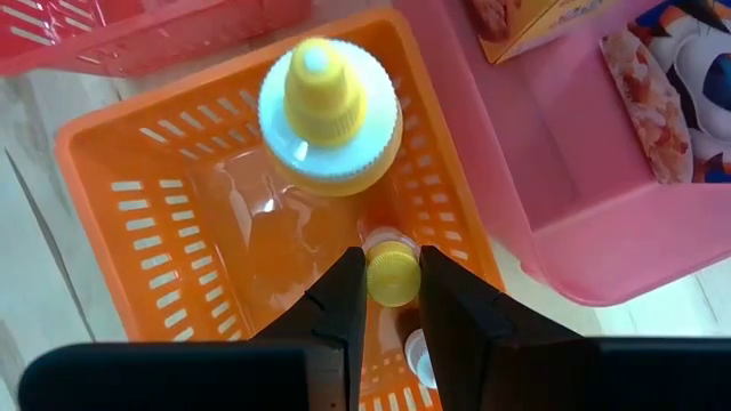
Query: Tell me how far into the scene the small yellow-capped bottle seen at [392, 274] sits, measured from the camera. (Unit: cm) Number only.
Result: 9.9
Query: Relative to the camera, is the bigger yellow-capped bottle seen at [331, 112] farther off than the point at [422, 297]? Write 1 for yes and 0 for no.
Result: 0
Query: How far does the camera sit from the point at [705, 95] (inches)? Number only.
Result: 5.2
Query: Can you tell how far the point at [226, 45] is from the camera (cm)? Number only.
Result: 16.2
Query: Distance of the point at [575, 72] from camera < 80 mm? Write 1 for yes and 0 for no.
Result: 0
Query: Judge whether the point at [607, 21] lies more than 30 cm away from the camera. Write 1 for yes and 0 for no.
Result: 0
